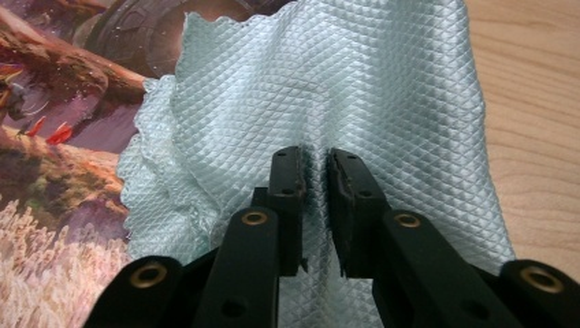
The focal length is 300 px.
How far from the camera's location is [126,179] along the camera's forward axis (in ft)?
0.343

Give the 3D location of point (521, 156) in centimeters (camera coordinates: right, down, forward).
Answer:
(9.5, -0.3, 12.0)

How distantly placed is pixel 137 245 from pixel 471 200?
0.102 metres

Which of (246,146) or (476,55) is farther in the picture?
(476,55)

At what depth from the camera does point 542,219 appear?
113 millimetres

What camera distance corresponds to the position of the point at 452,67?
0.086 m

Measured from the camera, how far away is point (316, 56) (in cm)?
10.3

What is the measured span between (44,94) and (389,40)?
142 mm

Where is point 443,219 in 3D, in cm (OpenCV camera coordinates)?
(4.3, 1.5, 8.2)

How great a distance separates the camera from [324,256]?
87 mm

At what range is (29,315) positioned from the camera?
0.101m

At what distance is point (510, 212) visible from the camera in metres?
0.114

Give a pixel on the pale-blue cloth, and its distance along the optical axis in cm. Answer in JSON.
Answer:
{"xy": [328, 82], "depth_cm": 10.2}

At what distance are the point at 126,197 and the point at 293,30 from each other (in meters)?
0.083

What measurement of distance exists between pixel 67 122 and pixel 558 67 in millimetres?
214

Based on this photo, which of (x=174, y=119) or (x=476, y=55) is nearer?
(x=174, y=119)

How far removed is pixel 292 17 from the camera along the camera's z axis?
10.6 centimetres

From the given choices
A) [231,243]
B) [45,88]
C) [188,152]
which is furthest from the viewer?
[45,88]
